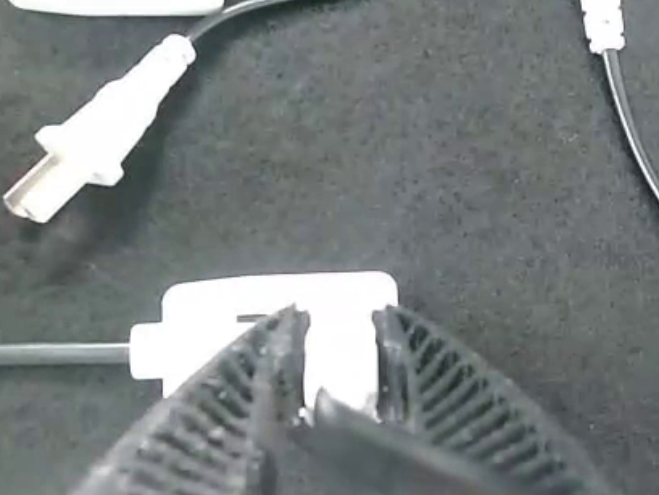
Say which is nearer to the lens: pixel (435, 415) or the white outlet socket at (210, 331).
pixel (435, 415)

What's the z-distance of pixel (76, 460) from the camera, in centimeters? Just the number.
16.4

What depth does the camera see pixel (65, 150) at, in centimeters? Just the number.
15.7

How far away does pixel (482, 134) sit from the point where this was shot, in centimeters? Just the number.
18.4

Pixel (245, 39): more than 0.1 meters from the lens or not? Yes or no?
Yes.

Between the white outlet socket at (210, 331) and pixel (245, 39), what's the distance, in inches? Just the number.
3.0

